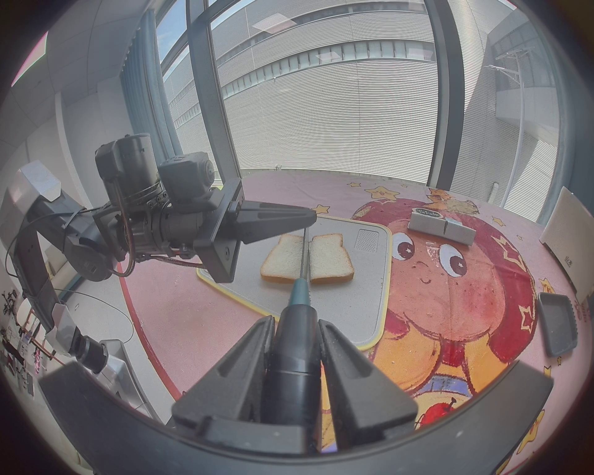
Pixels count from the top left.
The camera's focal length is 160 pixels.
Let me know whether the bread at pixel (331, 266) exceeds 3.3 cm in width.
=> yes
